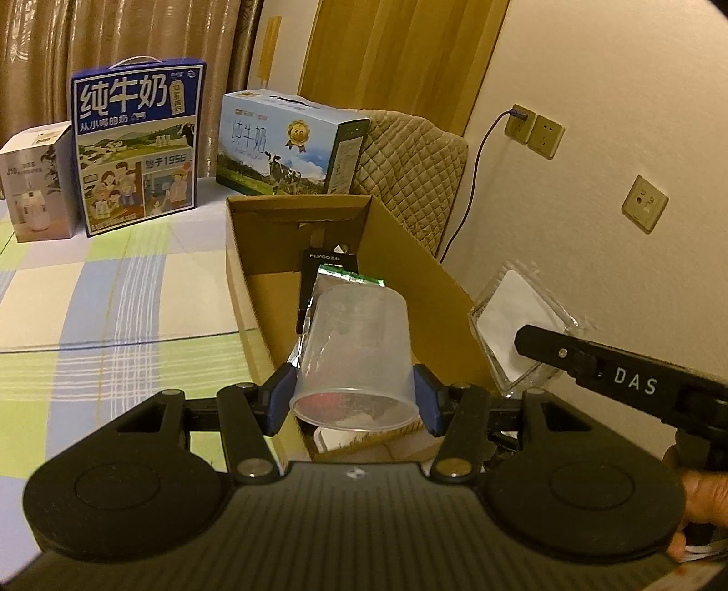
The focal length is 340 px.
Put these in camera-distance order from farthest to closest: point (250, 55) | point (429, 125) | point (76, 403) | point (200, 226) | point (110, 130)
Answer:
point (250, 55)
point (429, 125)
point (200, 226)
point (110, 130)
point (76, 403)

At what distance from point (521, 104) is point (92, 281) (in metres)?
0.996

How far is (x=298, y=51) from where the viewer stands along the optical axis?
655mm

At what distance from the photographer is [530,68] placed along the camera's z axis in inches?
25.67

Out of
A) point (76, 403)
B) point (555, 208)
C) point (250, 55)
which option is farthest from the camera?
point (250, 55)

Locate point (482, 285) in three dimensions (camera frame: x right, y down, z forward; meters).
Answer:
(0.366, -0.007, 0.931)

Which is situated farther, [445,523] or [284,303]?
[284,303]

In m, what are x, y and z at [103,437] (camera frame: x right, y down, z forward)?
(-0.058, 0.034, 0.057)

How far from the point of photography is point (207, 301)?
43.7 cm

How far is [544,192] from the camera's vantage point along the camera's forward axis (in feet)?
2.330

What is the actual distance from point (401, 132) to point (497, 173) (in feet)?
0.937

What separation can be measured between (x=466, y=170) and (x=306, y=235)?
2.143ft

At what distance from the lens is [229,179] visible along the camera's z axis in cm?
67.1

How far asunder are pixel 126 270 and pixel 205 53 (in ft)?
3.907

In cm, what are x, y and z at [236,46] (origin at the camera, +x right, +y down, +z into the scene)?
(-49.6, -101.6, 109.8)

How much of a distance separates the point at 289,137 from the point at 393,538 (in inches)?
24.24

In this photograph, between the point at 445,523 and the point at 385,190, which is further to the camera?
the point at 385,190

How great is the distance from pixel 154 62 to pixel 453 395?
61.5cm

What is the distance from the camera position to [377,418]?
14.8 cm

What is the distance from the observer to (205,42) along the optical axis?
1046 mm

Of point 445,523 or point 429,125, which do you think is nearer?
point 445,523

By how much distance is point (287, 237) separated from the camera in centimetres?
47.4

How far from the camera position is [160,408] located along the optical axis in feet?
0.264
